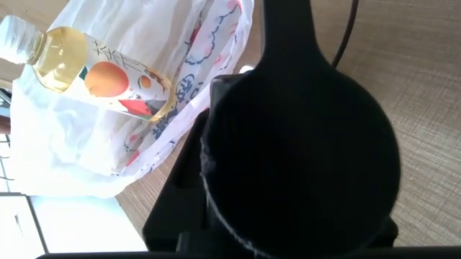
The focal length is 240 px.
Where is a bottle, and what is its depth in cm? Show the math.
Pixel: (83, 70)
Endpoints: (75, 97), (96, 40)
Size in the image = √((96 - 75)² + (97 - 40)²) = 61 px
True size ≈ 6.5 cm
Depth = focal length · true size / size in the image = 240 · 6.5 / 61 = 25.6 cm
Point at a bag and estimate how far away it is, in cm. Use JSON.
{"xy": [87, 148], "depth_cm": 35.3}
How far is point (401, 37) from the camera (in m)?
0.20
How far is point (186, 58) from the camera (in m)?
0.33
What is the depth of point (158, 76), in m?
0.32
